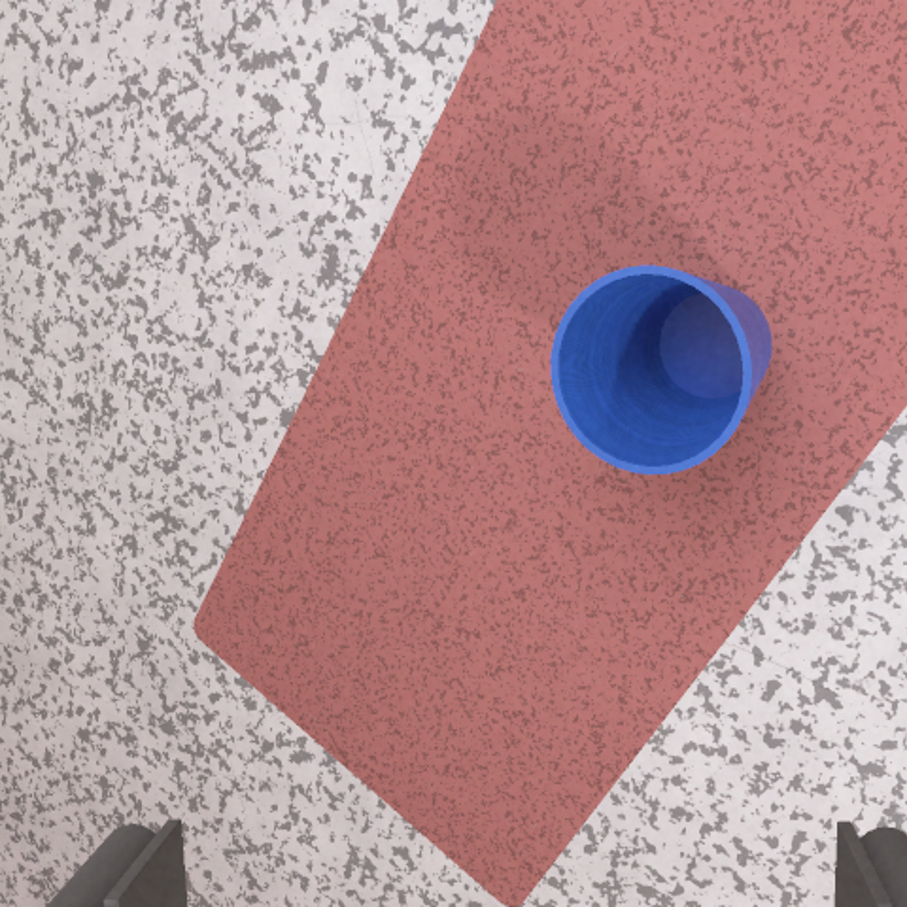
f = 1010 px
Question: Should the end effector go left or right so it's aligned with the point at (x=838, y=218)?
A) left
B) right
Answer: B)

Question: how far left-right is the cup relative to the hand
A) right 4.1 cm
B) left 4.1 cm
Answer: A)

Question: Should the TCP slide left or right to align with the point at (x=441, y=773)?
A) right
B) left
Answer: B)

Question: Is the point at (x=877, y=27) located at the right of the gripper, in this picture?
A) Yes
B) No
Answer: A)

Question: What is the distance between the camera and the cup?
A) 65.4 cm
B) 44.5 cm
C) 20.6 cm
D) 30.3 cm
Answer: B)

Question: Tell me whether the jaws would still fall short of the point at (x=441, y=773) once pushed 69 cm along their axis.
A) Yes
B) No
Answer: B)

